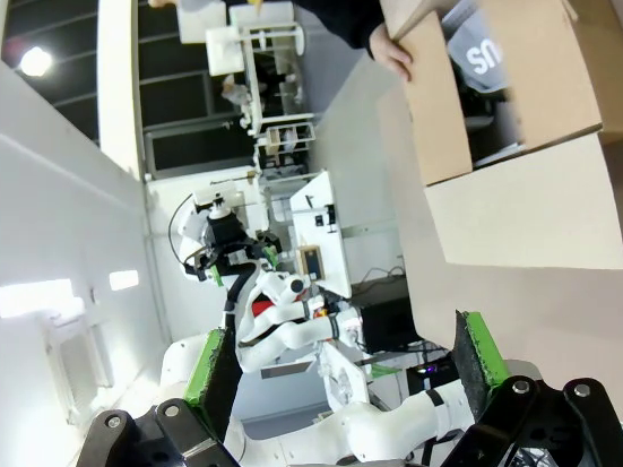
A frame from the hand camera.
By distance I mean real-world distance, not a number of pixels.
The spot at 120,169 and the spot at 361,302 sit about 3.77 meters from each other.
Seen from the camera, the spot at 519,226 lies at a depth of 0.41 meters.
The distance of the spot at 191,176 from the spot at 24,417 is about 3.93 meters.
Looking at the spot at 191,176 and the spot at 120,169, the one further back is the spot at 191,176.
The estimated depth of the spot at 611,288 from the camera is 0.38 meters.
